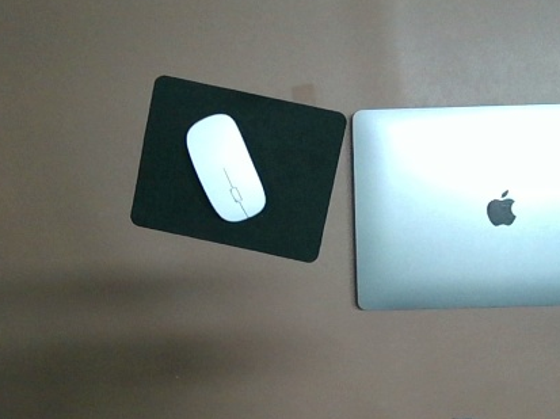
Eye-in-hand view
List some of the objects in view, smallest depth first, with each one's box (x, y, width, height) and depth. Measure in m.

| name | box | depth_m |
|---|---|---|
| white computer mouse | [186, 114, 80, 108] | 0.535 |
| black mouse pad | [132, 76, 214, 186] | 0.551 |

